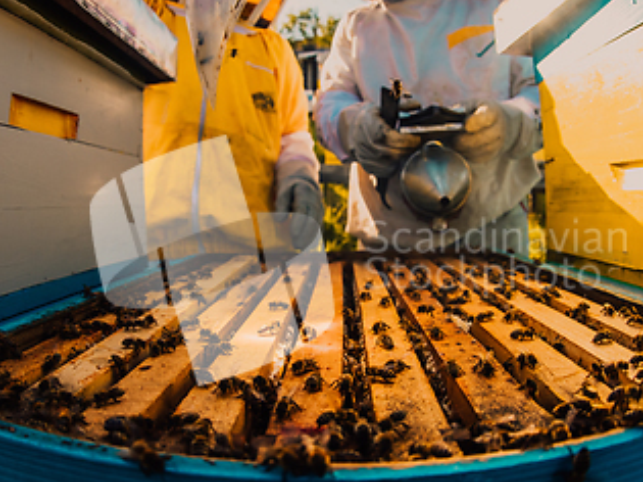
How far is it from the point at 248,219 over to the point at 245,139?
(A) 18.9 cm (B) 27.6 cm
A
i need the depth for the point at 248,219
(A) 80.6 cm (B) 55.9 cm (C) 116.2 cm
C
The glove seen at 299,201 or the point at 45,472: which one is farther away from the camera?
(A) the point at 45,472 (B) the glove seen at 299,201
B
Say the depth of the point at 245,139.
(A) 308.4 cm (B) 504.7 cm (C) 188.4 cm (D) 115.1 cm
D
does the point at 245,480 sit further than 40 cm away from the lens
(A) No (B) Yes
A
